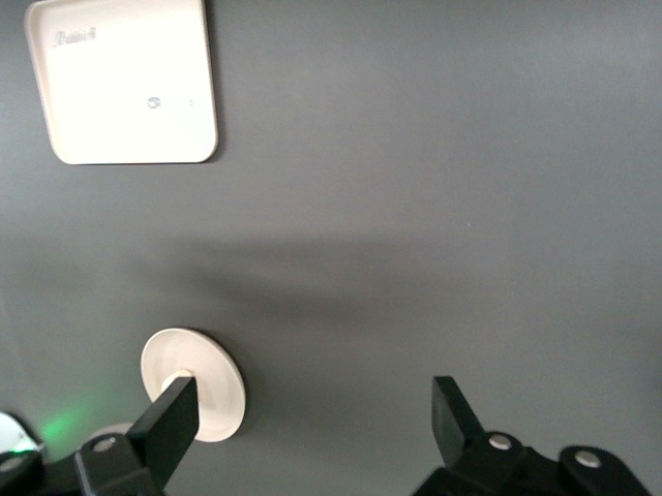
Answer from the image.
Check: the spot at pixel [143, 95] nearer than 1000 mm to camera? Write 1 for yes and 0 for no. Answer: 1
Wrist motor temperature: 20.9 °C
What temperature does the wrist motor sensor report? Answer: 20.9 °C
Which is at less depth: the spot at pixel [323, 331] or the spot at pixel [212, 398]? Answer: the spot at pixel [323, 331]
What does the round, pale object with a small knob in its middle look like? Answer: It looks like a small white lid with a knob handle.
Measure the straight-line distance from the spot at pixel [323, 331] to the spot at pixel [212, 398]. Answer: 246 mm
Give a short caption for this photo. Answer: Robot gripper above white items on grey
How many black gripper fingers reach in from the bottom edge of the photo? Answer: Two
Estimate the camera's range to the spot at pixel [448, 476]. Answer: 86 mm
